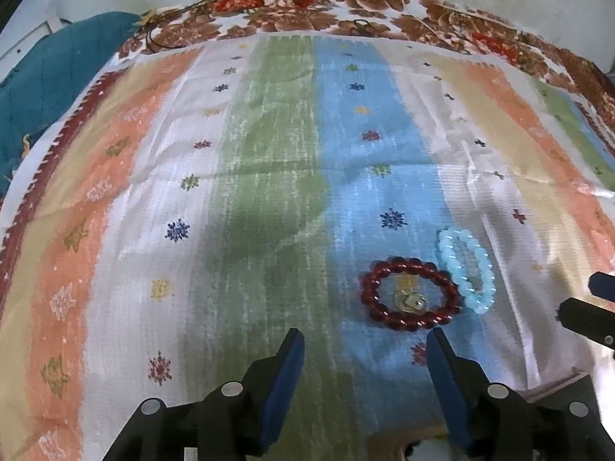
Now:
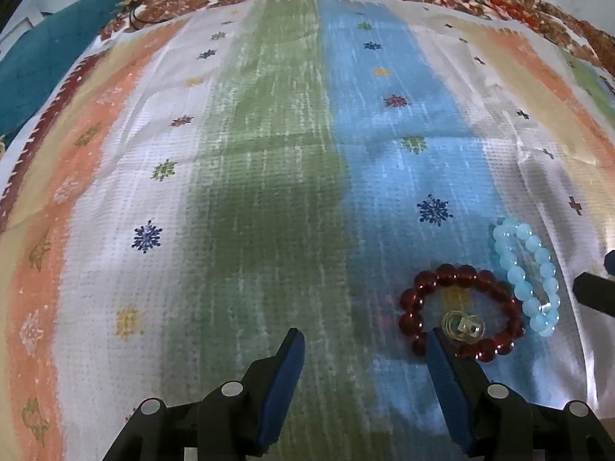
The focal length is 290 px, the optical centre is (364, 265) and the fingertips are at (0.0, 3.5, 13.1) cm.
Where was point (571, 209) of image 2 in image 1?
[513, 219]
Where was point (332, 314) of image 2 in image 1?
[313, 289]
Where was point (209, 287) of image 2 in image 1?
[226, 266]
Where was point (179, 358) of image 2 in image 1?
[201, 312]
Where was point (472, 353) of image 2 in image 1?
[415, 322]
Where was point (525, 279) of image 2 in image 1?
[461, 268]
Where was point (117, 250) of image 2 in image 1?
[152, 238]
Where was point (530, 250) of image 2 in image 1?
[470, 250]
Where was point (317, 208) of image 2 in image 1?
[306, 216]
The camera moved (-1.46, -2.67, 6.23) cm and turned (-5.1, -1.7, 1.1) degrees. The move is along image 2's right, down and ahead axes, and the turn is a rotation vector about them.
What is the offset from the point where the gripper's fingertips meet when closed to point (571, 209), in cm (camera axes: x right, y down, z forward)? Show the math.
In image 1: (513, 219)
Lens distortion: too large to triangulate
Depth ≈ 20.0 cm
Right of the camera ≈ 17.8 cm
Down from the camera ≈ -4.8 cm
Offset = (right, down, depth) - fingertips = (17.8, -4.8, 20.0) - (0.0, 3.5, 13.1) = (17.8, -8.3, 6.9) cm
Would closing now pinch that exact spot? no
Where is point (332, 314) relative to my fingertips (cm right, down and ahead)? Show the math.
In image 1: (313, 289)
Lens distortion: small
Without the rotation = (313, 289) rotated by (5.1, 1.7, -1.1) degrees = (322, 264)
Parallax in y = 264 - 314 = -50 px
Pixels from centre = 264 - 265 = -1 px
Depth = (focal length * move down - pixels from centre * move ahead) / parallax = (290 * (-2.67) - (-1) * 6.23) / (-50) = (-774.3 - (-6.23)) / (-50) = -768.07 / (-50) = 15.4 cm
Right of the camera = (x - centre x) * depth / focal length = (332 - 364) * 15.4 / 290 = -1.7 cm
Down from the camera = (y - centre y) * depth / focal length = (314 - 265) * 15.4 / 290 = 2.6 cm
Offset = (right, down, depth) - fingertips = (-1.7, 2.6, 15.4) - (0.0, 3.5, 13.1) = (-1.7, -0.9, 2.3) cm
Would closing now pinch that exact spot? no
